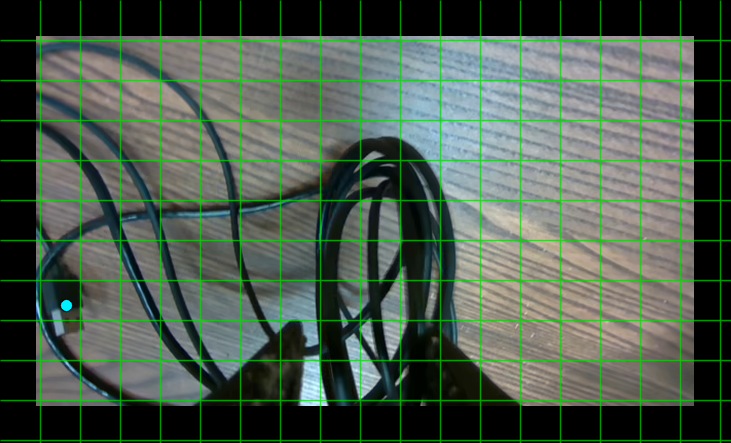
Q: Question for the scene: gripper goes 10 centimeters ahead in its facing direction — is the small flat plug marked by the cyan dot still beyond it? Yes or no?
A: No.
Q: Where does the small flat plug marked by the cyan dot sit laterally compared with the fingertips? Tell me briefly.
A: Maybe 16.3 centimeters left.
